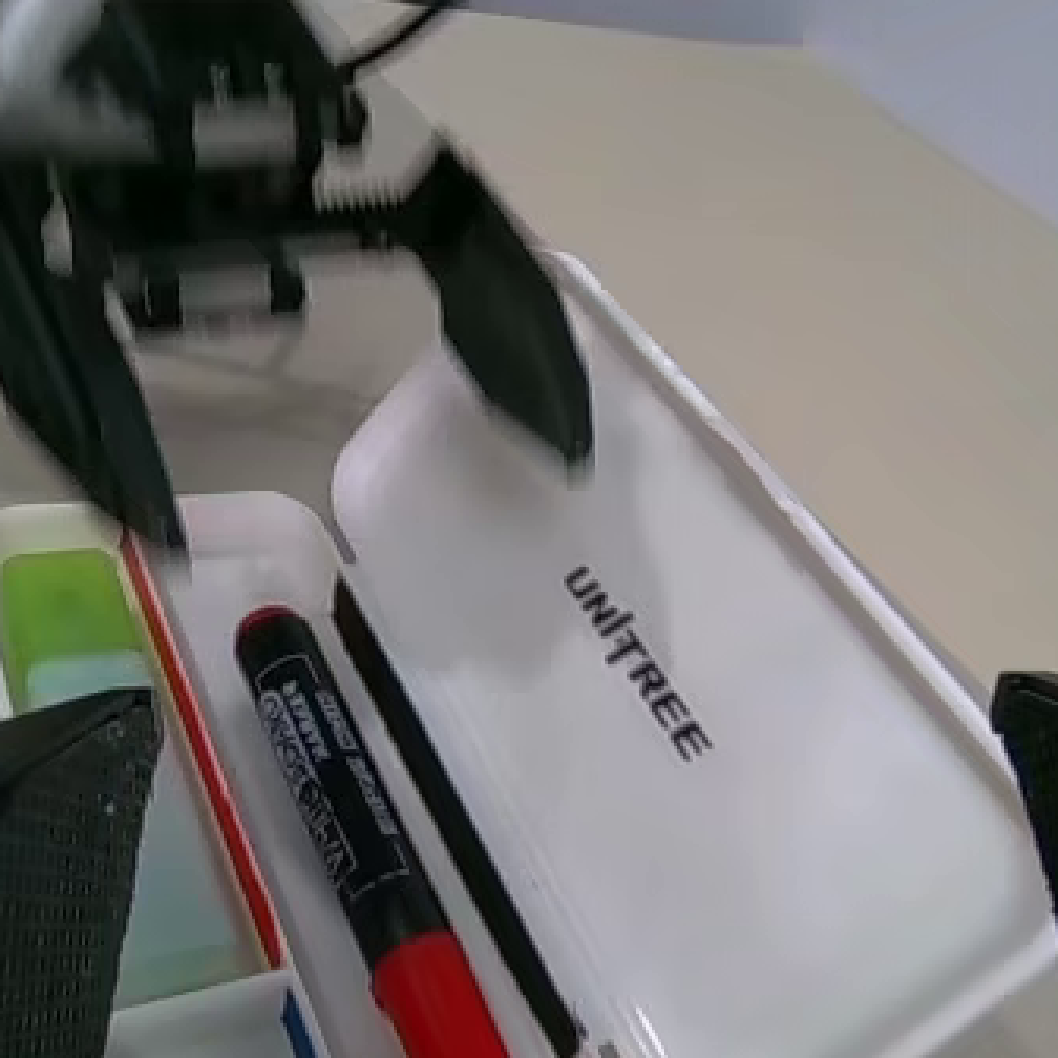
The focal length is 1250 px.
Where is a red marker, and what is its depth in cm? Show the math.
Pixel: (426, 990)
Opposite edges: (335, 884), (412, 848)
Span in pixels = √((412 - 335)² + (884 - 848)²) = 85 px
True span ≈ 1.7 cm
Depth = focal length · true span / span in pixels = 1250 · 1.7 / 85 = 25.0 cm
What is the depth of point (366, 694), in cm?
29.9
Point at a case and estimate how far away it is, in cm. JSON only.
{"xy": [735, 798], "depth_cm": 22.3}
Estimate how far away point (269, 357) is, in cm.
39.6
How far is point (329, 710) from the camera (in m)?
0.270
